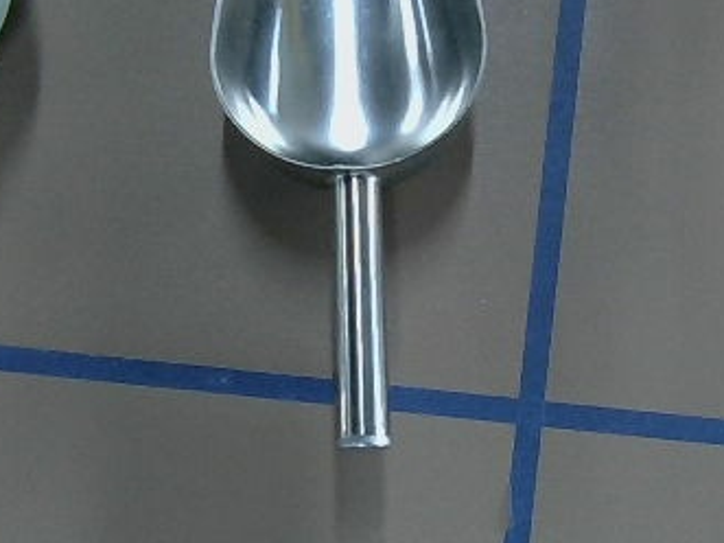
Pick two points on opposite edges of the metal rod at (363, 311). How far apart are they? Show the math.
Physical span ≈ 9.5 cm
Edge pixels: (363, 174), (363, 447)
Span in the image = 447 - 174 = 273 px
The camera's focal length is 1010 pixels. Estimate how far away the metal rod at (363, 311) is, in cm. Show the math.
Distance from the camera = focal length * physical span / span in the image = 1010 * 9.5 / 273 = 35.1 cm
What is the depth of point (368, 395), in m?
0.335
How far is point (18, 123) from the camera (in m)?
0.397
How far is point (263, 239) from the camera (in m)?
0.393
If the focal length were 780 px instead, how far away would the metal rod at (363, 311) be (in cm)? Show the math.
Distance from the camera = focal length * physical span / span in the image = 780 * 9.5 / 273 = 27.1 cm
